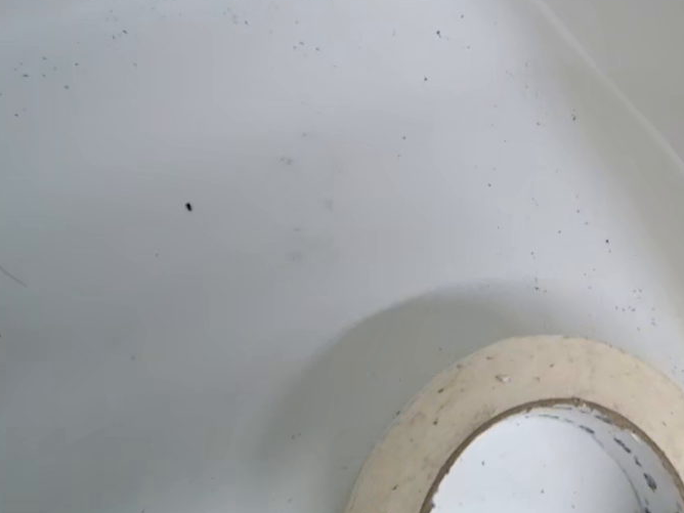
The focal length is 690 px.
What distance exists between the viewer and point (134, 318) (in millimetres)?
223

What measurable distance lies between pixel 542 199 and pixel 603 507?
0.319 feet

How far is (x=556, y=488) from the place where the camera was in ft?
0.668

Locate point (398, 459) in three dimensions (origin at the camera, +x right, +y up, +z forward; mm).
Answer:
(15, -47, 176)

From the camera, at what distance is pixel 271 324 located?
0.221 m

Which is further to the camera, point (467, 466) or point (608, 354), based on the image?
point (467, 466)

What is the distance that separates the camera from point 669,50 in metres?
0.183

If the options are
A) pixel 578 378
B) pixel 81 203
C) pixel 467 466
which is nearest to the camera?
pixel 578 378

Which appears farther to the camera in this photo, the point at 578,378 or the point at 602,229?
the point at 602,229

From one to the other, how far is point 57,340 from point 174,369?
0.099 feet

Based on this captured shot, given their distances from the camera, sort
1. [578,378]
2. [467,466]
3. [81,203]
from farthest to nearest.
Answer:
[81,203], [467,466], [578,378]

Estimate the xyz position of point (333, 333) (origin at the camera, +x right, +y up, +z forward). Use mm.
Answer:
(-1, -22, 219)

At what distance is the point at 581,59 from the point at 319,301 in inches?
4.45

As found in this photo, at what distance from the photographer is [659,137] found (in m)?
0.200

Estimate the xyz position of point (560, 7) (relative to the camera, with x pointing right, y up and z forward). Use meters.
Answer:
(0.072, 0.079, 0.222)

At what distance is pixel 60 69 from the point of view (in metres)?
0.243

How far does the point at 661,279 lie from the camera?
218mm

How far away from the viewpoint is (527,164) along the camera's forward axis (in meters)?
0.231

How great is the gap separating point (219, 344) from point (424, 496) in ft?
0.253

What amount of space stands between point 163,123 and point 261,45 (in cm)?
3.8

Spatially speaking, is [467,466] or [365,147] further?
[365,147]

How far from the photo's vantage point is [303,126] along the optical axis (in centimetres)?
23.7

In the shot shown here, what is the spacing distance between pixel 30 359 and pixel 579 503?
0.158 meters
